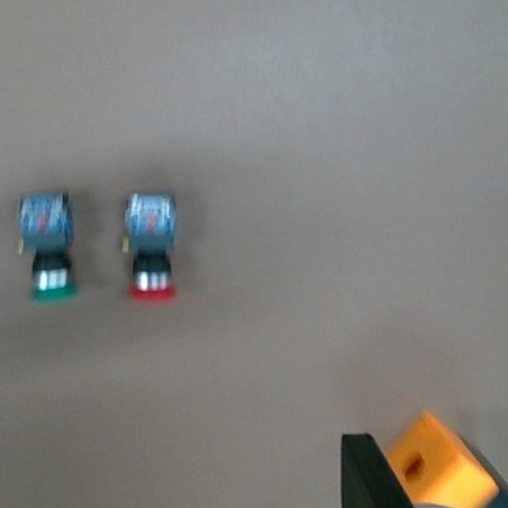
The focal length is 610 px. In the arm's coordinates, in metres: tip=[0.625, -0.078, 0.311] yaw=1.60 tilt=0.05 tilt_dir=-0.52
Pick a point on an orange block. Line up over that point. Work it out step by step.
Orange block: at (438, 472)
Spot straight below the gripper: (196, 238)
Offset right in the image ≈ 0.173 m
Offset up in the image ≈ -0.163 m
Image right, in the arm's axes = (cos(yaw), sin(yaw)) = (cos(1.60), sin(1.60)) = (-0.029, 1.000)
Image up, in the arm's axes = (-sin(yaw), cos(yaw)) = (-1.000, -0.029)
Move = offset right · image right + offset up · image up = 0.173 · (-0.029, 1.000) + (-0.163) · (-1.000, -0.029) = (0.158, 0.178) m
New position = tip + move = (0.625, -0.078) + (0.158, 0.178) = (0.783, 0.100) m
Distance to move = √(0.158² + 0.178²) = 0.238 m
Lined up to begin with (within 0.02 m)? 0.238 ≥ 0.02, so no
